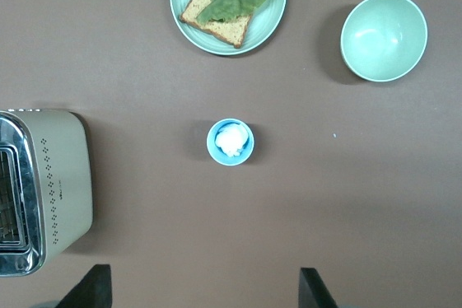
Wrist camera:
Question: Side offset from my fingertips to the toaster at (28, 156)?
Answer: left: 27.4 cm

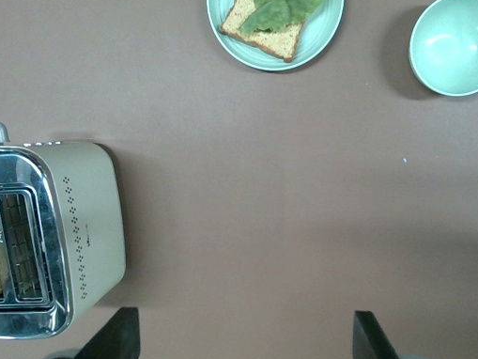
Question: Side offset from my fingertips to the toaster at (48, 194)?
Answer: left: 26.1 cm

